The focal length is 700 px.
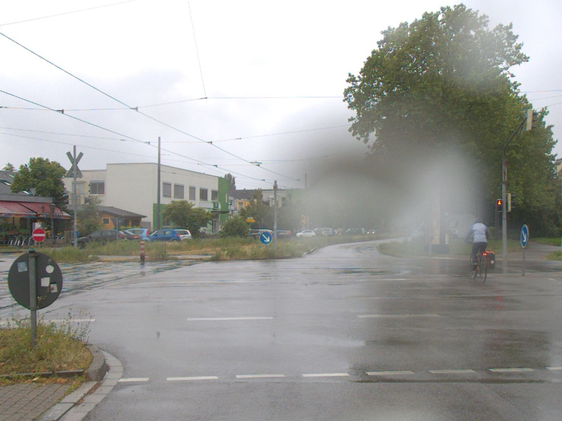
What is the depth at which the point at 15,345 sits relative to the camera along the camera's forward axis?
24.2ft

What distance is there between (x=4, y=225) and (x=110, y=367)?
61491 millimetres

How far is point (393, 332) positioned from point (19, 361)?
516 centimetres

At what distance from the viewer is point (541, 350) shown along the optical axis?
873 centimetres

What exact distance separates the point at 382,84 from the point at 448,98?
15.2 feet

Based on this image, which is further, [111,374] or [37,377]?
[111,374]

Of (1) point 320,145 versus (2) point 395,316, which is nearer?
(2) point 395,316

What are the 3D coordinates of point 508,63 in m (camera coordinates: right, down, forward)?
(15.55, -9.56, 47.34)

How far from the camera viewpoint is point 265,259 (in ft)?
104

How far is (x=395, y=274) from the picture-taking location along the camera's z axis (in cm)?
2067

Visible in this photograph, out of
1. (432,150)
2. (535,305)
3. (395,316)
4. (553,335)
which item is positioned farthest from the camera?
(432,150)

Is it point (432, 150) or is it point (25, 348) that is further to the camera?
point (432, 150)

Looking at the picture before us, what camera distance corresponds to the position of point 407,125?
46469mm

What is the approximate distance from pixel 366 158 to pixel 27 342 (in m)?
46.1

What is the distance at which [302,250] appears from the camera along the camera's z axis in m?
39.5

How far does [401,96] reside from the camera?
51.1 meters

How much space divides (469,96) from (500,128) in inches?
109

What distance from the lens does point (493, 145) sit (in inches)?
2029

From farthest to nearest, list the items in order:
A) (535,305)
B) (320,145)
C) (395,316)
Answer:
1. (320,145)
2. (535,305)
3. (395,316)

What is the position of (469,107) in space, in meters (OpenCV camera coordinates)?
(12.73, -6.63, 46.93)

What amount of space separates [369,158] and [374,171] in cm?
145

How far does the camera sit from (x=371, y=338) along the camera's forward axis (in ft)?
31.8

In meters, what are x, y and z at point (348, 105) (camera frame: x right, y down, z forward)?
(4.99, -7.41, 51.55)
